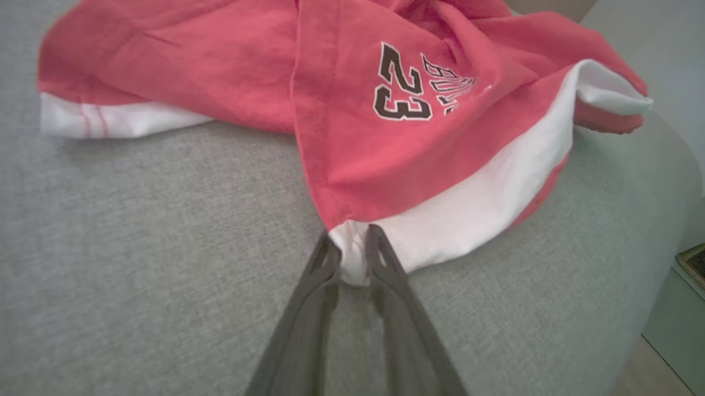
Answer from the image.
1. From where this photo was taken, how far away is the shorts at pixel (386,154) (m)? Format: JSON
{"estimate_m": 0.116}
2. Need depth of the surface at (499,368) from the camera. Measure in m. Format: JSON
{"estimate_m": 0.116}
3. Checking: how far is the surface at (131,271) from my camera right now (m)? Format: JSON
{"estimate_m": 0.086}
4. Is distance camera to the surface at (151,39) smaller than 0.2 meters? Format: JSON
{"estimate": true}
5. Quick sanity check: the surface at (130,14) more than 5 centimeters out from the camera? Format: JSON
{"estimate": true}
